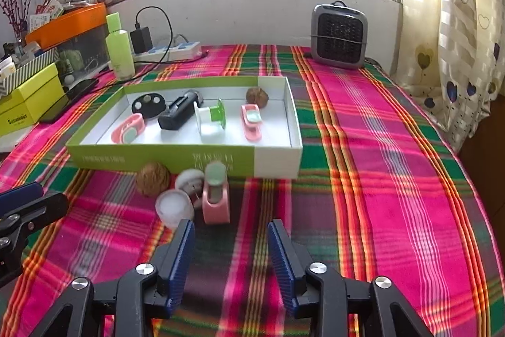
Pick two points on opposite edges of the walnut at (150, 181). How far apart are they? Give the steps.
Real size ≈ 3.1 cm
Edge pixels: (139, 192), (166, 167)
Size in the image = √((166 − 139)² + (192 − 167)²) = 37 px
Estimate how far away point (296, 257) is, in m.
0.08
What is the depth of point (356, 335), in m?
0.09
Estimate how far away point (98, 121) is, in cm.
25.2
